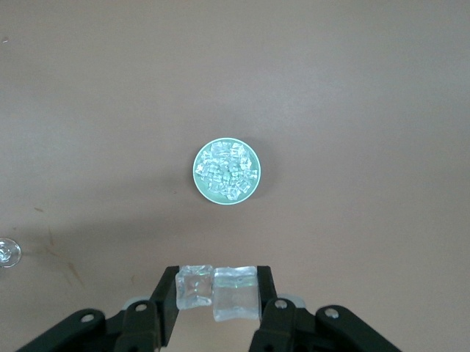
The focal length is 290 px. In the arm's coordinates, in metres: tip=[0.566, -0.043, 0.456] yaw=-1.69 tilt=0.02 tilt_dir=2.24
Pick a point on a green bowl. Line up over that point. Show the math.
Green bowl: pixel (217, 198)
Where the gripper would land: (217, 280)
Gap right in the picture: about -0.031 m
Gap up in the picture: about -0.038 m (as if seen from straight overhead; perspective puts the point's pixel above the landing spot)
Picture right, in the arm's axes = (cos(yaw), sin(yaw)) = (cos(-1.69), sin(-1.69)) = (-0.119, -0.993)
Picture up, in the arm's axes = (-sin(yaw), cos(yaw)) = (0.993, -0.119)
Move = gap right * picture right + gap up * picture up = -0.031 * (-0.119, -0.993) + (-0.038) * (0.993, -0.119) = (-0.034, 0.035) m
New position = tip + move = (0.566, -0.043) + (-0.034, 0.035) = (0.532, -0.008) m
Length of the move = sqrt((-0.034)^2 + 0.035^2) = 0.049 m
Lined up before moving (within 0.02 m)? 0.049 >= 0.02, so no
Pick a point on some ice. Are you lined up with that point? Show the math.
Ice: pixel (236, 298)
Where the gripper would land: (217, 280)
Gap right in the picture: about 0.011 m
Gap up in the picture: about 0.003 m
Picture right, in the arm's axes = (cos(yaw), sin(yaw)) = (cos(-1.69), sin(-1.69)) = (-0.119, -0.993)
Picture up, in the arm's axes = (-sin(yaw), cos(yaw)) = (0.993, -0.119)
Move = gap right * picture right + gap up * picture up = 0.011 * (-0.119, -0.993) + 0.003 * (0.993, -0.119) = (0.002, -0.011) m
New position = tip + move = (0.566, -0.043) + (0.002, -0.011) = (0.568, -0.054) m
Length of the move = sqrt(0.002^2 + (-0.011)^2) = 0.011 m
Lined up (within 0.02 m)? 0.011 < 0.02, so yes
